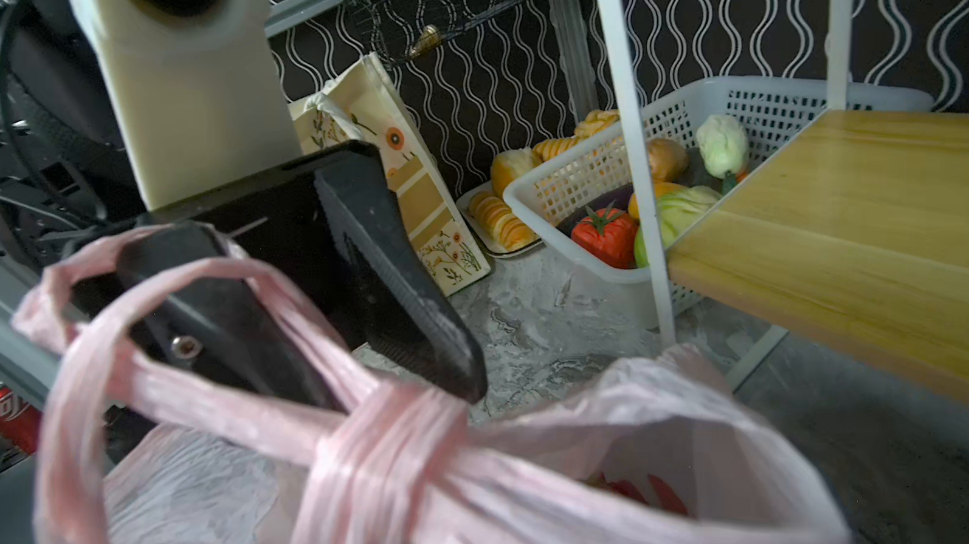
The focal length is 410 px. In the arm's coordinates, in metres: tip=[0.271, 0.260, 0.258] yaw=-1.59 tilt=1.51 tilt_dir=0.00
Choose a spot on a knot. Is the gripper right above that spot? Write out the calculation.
Knot: pixel (379, 458)
Spot straight below the gripper: (452, 480)
Error right in the picture ≈ -0.004 m
Error up in the picture ≈ -0.011 m (measured parallel to the ground, though from here the point appears above the landing spot)
Picture right, in the arm's axes = (cos(yaw), sin(yaw)) = (cos(-1.59), sin(-1.59)) = (-0.019, -1.000)
Picture up, in the arm's axes = (-sin(yaw), cos(yaw)) = (1.000, -0.019)
Move = error right × picture right + error up × picture up = -0.004 × (-0.019, -1.000) + (-0.011) × (1.000, -0.019) = (-0.011, 0.004) m
New position = tip + move = (0.271, 0.260) + (-0.011, 0.004) = (0.260, 0.264) m
Distance to move = √((-0.011)² + 0.004²) = 0.012 m
Lined up (within 0.02 m)? 0.012 < 0.02, so yes
